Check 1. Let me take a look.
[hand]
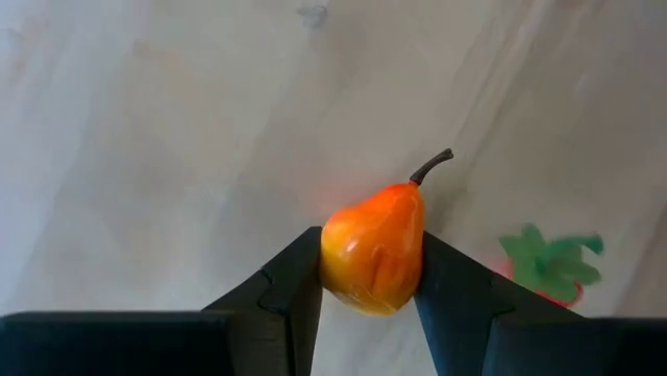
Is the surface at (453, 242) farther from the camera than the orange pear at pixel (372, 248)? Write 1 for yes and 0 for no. 1
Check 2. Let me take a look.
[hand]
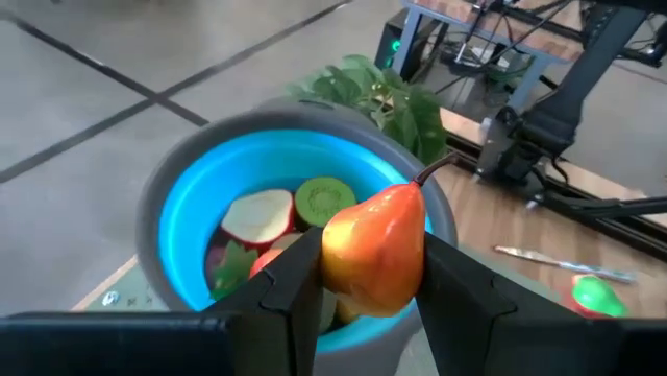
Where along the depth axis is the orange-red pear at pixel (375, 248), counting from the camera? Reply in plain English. Depth: 86 mm.
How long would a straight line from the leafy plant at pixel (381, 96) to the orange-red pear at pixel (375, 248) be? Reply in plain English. roughly 301 mm
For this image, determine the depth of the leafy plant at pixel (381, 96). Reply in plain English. 361 mm from the camera.
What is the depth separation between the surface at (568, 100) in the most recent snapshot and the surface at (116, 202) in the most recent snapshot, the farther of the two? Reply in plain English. The surface at (116, 202) in the most recent snapshot is 922 mm farther back.
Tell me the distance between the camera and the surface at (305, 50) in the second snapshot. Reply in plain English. Looks like 2757 mm.
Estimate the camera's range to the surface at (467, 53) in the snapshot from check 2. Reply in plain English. The camera is 2646 mm from the surface at (467, 53) in the snapshot from check 2.
